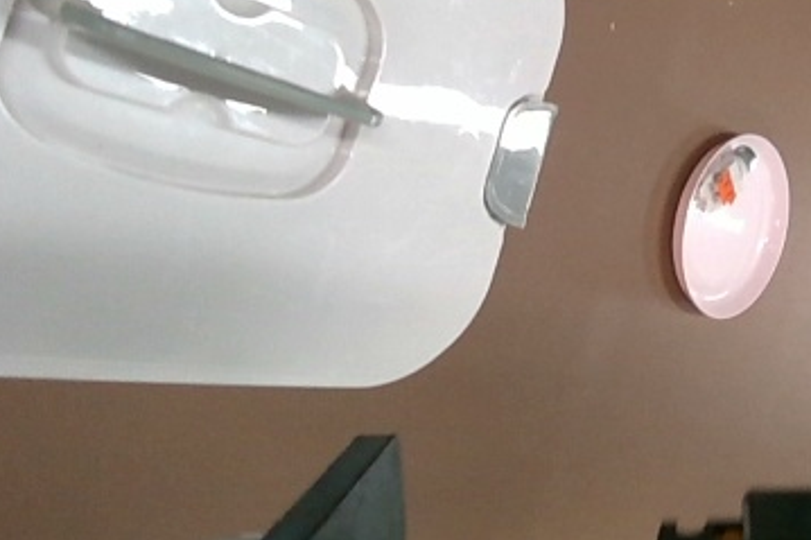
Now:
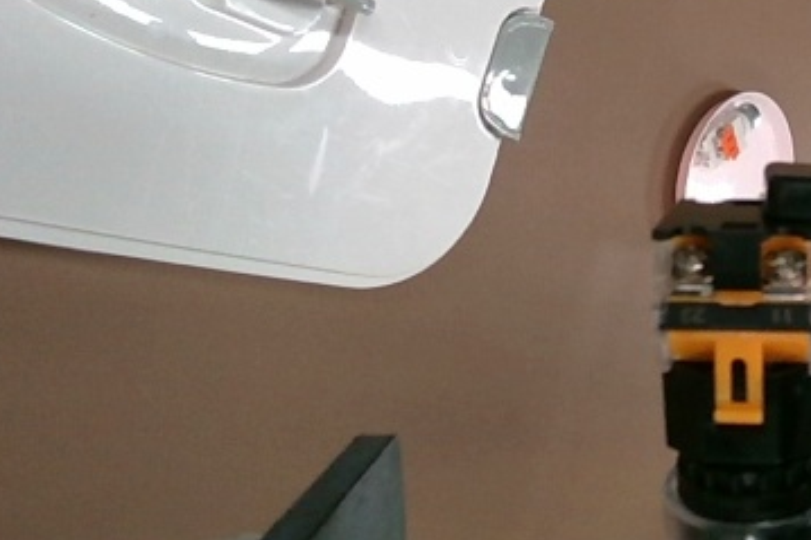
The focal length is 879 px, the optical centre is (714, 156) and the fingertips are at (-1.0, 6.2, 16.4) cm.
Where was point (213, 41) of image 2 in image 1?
[219, 161]
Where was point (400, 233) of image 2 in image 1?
[406, 331]
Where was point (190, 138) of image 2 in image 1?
[197, 260]
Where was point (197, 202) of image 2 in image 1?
[202, 320]
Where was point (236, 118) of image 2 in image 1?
[241, 234]
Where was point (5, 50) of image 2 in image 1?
[12, 193]
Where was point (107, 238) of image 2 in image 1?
[111, 366]
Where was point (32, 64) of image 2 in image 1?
[39, 203]
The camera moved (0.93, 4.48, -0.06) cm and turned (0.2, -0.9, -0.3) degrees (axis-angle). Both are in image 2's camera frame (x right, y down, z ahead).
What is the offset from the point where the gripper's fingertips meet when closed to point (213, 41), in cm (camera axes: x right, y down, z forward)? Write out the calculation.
In image 1: (219, 161)
Lens distortion: small
Corrected for the turn = (219, 161) rotated by (-0.2, 0.9, 0.3) degrees = (237, 161)
Parallax in y = 161 - 41 = 120 px
Pixels from centre = 161 - 156 = 5 px
Depth = (focal length * move down - pixels from centre * move ahead) / parallax = (879 * 4.48 - 5 * (-0.06)) / 120 = (3937.92 - (-0.3)) / 120 = 3938.22 / 120 = 32.8 cm
Right of the camera: about -18.9 cm
Down from the camera: about -4.3 cm
Offset = (right, down, depth) - fingertips = (-18.9, -4.3, 32.8) - (-1.0, 6.2, 16.4) = (-17.9, -10.5, 16.4) cm
Between the fingers? no
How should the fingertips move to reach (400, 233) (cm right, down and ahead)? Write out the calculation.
In image 1: (406, 331)
Lens distortion: small
Corrected for the turn = (406, 331) rotated by (-0.2, 0.9, 0.3) degrees = (420, 332)
Parallax in y = 332 - 233 = 99 px
Pixels from centre = 332 - 156 = 176 px
Depth = (focal length * move down - pixels from centre * move ahead) / parallax = (879 * 4.48 - 176 * (-0.06)) / 99 = (3937.92 - (-10.56)) / 99 = 3948.48 / 99 = 39.9 cm
Right of the camera = (x - centre x) * depth / focal length = (400 - 714) * 39.9 / 879 = -14.3 cm
Down from the camera = (y - centre y) * depth / focal length = (233 - 156) * 39.9 / 879 = 3.5 cm
Offset = (right, down, depth) - fingertips = (-14.3, 3.5, 39.9) - (-1.0, 6.2, 16.4) = (-13.3, -2.7, 23.5) cm
Between the fingers? no
